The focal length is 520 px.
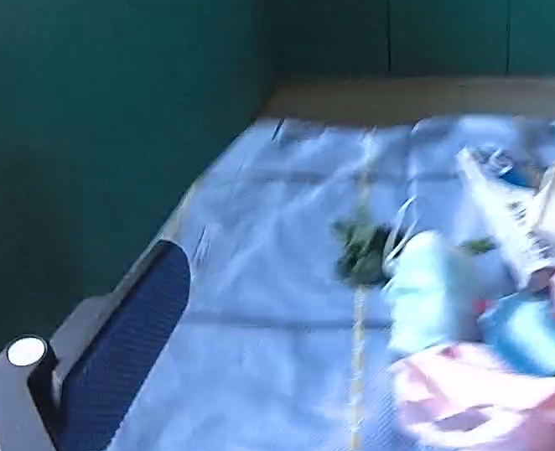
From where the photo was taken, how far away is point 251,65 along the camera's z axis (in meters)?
1.528

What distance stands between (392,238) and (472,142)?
0.161m

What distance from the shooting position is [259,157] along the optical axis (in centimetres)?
52.8

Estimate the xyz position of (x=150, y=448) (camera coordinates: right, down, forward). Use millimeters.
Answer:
(-80, 133, 280)

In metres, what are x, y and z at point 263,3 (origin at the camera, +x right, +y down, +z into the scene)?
(-0.065, -0.723, 1.603)

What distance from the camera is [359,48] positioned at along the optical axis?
1717 mm

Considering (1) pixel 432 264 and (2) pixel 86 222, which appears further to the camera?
(2) pixel 86 222

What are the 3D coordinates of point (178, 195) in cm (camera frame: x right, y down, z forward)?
(-21.4, -5.8, 111.1)

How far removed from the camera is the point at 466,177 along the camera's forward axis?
44.1cm

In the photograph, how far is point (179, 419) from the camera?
0.971 feet

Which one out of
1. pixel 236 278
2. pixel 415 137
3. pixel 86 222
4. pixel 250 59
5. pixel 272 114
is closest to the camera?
pixel 236 278

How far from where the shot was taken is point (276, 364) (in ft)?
1.062

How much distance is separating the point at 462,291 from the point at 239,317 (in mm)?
152

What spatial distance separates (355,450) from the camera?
0.263 m

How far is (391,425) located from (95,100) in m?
0.704

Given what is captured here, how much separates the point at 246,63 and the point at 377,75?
0.545 meters

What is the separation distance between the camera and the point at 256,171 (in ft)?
1.648

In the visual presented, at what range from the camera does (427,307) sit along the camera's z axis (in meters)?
0.299

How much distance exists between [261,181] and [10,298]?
1.312 ft

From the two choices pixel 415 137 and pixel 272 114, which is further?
pixel 272 114

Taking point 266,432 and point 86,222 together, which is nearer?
point 266,432

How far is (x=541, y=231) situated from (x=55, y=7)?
2.262 ft

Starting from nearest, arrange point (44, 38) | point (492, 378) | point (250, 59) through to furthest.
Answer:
point (492, 378) → point (44, 38) → point (250, 59)
